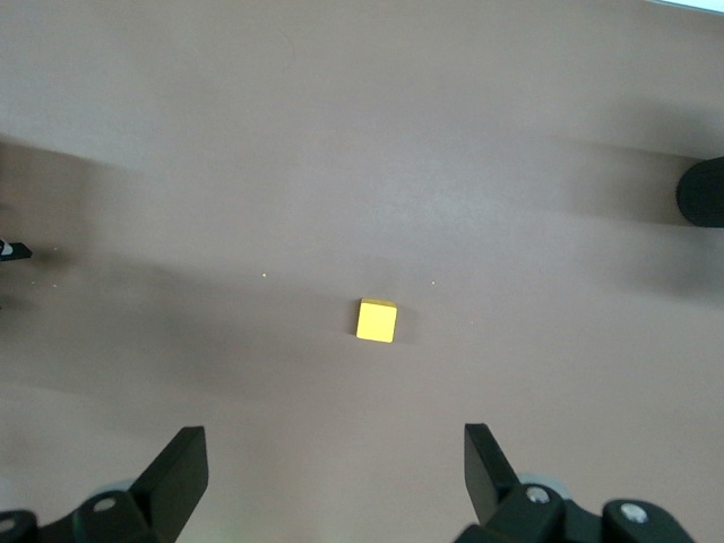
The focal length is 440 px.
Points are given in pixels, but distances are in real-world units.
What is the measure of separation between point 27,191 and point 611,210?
2.783 feet

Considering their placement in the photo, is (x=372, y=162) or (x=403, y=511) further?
(x=403, y=511)

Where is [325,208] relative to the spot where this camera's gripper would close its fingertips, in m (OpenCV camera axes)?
(-0.046, -0.153, 0.467)

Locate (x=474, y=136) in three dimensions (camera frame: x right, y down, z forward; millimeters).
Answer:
(155, -193, 615)

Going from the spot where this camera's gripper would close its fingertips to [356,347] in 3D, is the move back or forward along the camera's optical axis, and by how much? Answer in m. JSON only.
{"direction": "forward", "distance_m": 0.486}

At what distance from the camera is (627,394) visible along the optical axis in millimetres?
645

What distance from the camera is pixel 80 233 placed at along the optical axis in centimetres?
64.2

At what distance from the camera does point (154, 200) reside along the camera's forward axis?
635 millimetres

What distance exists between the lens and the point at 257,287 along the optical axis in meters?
0.64

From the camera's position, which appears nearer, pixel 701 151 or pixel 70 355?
pixel 701 151

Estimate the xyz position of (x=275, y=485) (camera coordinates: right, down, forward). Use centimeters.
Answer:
(-13.8, 32.9, 67.3)

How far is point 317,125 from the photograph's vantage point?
619 millimetres

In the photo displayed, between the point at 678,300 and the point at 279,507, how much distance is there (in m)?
0.67

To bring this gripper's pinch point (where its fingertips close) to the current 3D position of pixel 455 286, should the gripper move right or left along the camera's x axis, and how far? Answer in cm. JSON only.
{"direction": "right", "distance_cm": 14.2}

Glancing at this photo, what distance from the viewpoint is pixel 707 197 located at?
566 millimetres

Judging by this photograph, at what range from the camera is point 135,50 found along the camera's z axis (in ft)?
2.02

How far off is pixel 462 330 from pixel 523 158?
0.26 meters

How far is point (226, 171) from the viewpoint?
62.9cm

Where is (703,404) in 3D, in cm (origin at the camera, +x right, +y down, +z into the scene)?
(50.2, 19.5, 64.4)

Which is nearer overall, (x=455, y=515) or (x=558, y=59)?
(x=558, y=59)

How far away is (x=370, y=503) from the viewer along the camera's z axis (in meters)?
0.67

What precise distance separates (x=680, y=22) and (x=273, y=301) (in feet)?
2.25

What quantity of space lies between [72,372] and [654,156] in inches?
35.95

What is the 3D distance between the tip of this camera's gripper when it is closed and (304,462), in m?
0.56

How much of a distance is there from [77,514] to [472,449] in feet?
0.35
